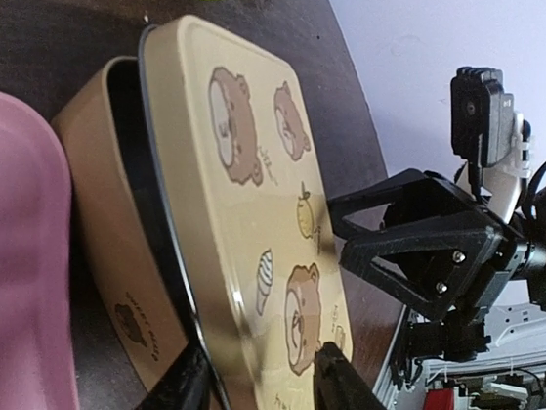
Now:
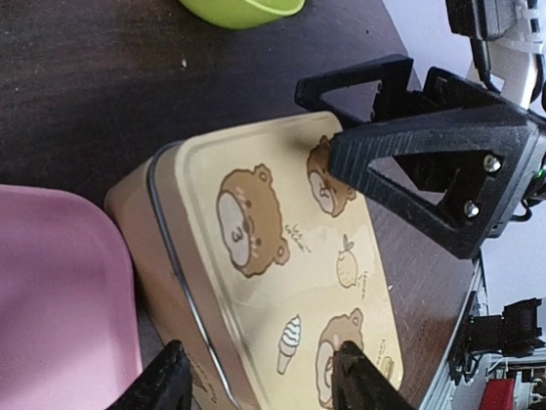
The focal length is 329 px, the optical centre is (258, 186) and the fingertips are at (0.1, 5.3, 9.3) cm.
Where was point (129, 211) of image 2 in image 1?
[75, 132]
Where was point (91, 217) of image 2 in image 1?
[34, 128]
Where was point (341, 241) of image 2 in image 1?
[300, 186]
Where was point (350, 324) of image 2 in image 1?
[309, 278]
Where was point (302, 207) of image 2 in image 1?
[270, 137]
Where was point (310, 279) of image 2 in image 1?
[278, 214]
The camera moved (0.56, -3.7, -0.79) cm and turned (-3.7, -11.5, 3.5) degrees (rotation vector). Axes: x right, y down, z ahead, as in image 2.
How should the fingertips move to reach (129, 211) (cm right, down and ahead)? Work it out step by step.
Same point in image 1: (75, 132)
Lens distortion: too large to triangulate
Depth by eye ≈ 12.1 cm
Right of the camera ≈ -5.0 cm
Down from the camera ≈ 1.0 cm
Offset = (right, down, depth) − fingertips = (-5.0, 1.0, 12.1) − (0.1, 5.3, 9.3) = (-5.1, -4.3, 2.8) cm
Between the fingers? no
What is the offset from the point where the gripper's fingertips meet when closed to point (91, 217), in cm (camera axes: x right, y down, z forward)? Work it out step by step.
Same point in image 1: (34, 128)
Lens distortion: too large to triangulate
Depth by eye ≈ 12.6 cm
Right of the camera ≈ -7.0 cm
Down from the camera ≈ 1.3 cm
Offset = (right, down, depth) − fingertips = (-7.0, 1.3, 12.6) − (0.1, 5.3, 9.3) = (-7.1, -4.0, 3.3) cm
Between the fingers? no
